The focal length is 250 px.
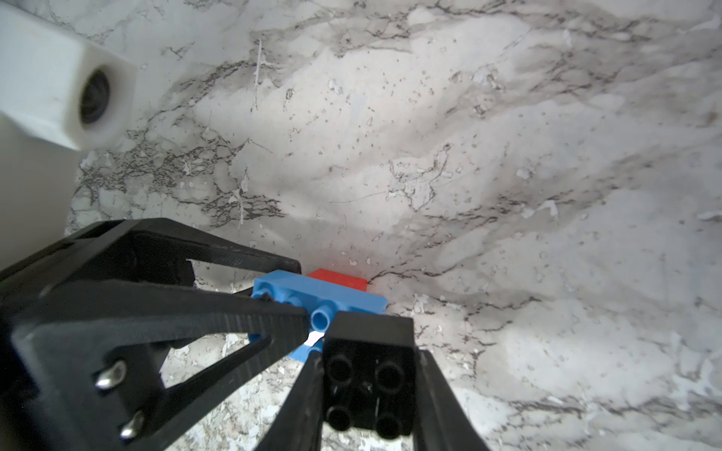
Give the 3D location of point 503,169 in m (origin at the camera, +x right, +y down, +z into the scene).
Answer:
(0.073, -0.027, 0.131)

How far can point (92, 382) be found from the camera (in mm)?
71

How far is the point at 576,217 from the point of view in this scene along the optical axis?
0.401ft

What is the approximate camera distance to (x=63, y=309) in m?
0.07

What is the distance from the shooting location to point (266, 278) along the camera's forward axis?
0.12m

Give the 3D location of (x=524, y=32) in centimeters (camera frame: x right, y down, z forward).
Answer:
(8.3, -9.3, 13.0)

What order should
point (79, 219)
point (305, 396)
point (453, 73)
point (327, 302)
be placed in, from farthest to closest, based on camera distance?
point (79, 219) → point (453, 73) → point (327, 302) → point (305, 396)

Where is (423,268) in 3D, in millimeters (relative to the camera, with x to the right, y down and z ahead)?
(34, 23, 141)

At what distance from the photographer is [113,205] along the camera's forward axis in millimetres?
211

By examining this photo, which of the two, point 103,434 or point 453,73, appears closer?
point 103,434

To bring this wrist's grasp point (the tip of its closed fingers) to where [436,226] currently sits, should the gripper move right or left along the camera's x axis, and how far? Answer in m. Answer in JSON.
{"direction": "right", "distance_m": 0.040}

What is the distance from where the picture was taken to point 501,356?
0.424ft

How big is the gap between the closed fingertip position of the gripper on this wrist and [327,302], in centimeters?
3.0

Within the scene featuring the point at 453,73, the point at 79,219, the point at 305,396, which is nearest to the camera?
the point at 305,396

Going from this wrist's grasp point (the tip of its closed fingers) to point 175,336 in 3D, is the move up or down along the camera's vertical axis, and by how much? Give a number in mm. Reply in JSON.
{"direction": "up", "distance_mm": 18}

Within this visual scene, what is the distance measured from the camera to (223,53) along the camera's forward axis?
0.18 metres

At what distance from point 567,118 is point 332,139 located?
12.4 cm

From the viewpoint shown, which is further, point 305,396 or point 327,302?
point 327,302

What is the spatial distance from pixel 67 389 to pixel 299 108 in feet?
0.50

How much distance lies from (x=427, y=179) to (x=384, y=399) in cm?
10.3

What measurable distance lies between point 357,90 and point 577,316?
162mm

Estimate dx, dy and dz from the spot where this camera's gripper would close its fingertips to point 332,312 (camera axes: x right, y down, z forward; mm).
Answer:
(-14, -15, 16)

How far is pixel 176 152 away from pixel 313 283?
0.16 metres

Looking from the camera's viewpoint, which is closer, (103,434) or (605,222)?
(103,434)

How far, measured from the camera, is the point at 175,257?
12.2 centimetres

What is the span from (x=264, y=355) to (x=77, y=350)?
52 millimetres

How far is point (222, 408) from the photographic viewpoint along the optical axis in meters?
0.18
